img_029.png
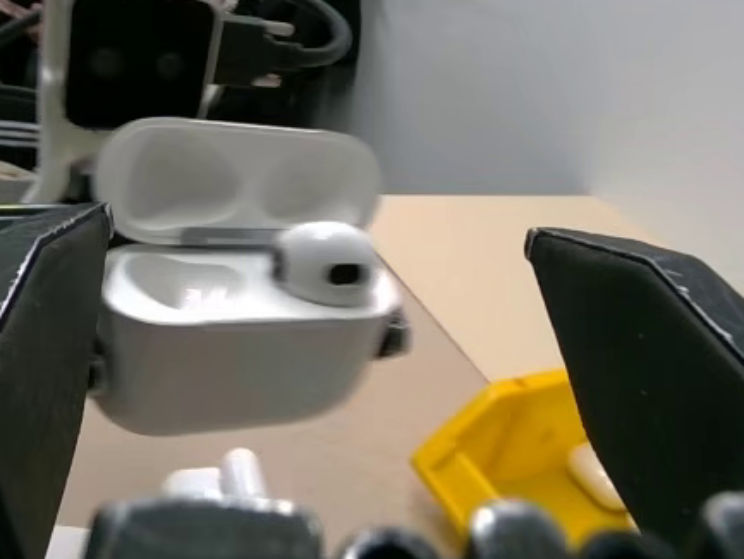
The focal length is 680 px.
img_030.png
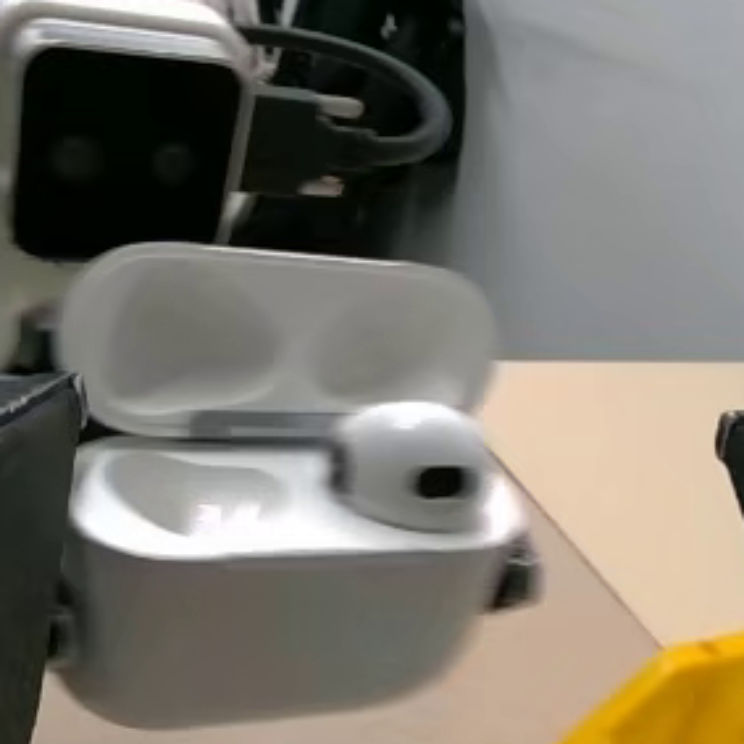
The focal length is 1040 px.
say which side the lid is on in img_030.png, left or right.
left

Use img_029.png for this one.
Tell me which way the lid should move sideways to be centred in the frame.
right

